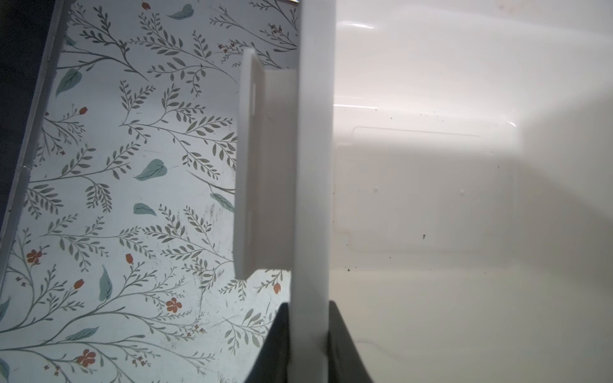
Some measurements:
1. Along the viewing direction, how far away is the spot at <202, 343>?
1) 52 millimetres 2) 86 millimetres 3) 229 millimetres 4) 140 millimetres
3
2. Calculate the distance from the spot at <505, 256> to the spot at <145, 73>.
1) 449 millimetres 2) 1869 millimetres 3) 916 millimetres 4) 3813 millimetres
1
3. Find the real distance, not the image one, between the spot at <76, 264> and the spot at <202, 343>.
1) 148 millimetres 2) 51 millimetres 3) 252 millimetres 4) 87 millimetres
1
